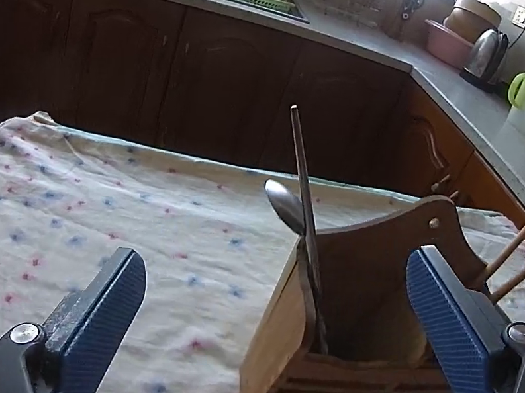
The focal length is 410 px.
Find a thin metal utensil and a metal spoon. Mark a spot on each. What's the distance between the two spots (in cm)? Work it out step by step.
Thin metal utensil: pixel (312, 253), depth ~ 21.5 cm
Metal spoon: pixel (286, 203), depth ~ 20.6 cm
Gap across the image ~ 3.3 cm
Depth gap = 21.5 - 20.6 = 0.9 cm
Distance = sqrt(gap across the image**2 + depth gap**2) = sqrt(3.3**2 + 0.9**2) = 3.4 cm
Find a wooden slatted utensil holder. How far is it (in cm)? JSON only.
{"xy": [378, 376], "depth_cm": 19.1}
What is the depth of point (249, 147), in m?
1.349
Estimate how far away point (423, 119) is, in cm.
109.3
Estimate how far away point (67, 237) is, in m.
0.328
